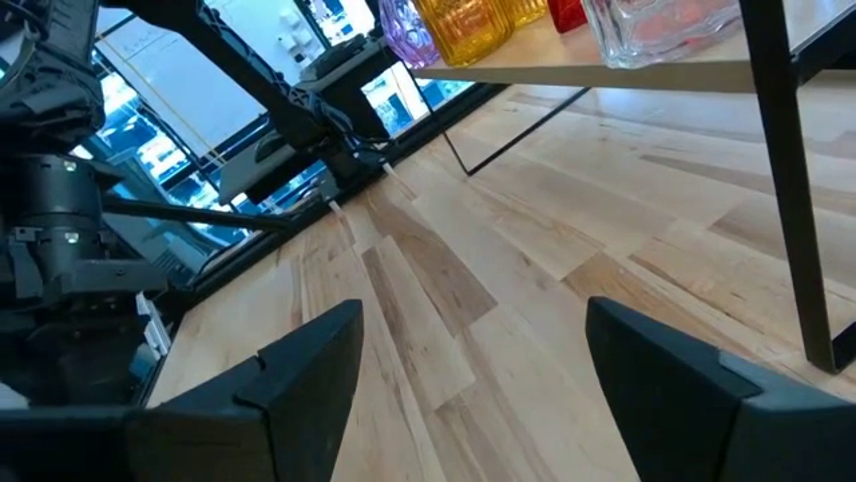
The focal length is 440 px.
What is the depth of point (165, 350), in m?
0.630
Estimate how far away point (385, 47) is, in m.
1.070
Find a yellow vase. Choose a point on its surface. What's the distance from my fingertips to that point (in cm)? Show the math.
Where the fingertips would meet: pixel (478, 316), depth ≈ 10.9 cm
Yellow vase: pixel (471, 26), depth ≈ 31.2 cm
Forward = object depth - fingertip depth = 31.2 - 10.9 = 20.3 cm
Right of the fingertips ≈ 1.5 cm
Down from the fingertips ≈ -17.5 cm
Straight-line distance = √(forward² + right² + down²) = √(20.3² + 1.5² + (-17.5)²) = 26.8 cm
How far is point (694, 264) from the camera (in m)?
0.267
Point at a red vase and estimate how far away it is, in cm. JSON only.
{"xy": [571, 22], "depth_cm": 25.4}
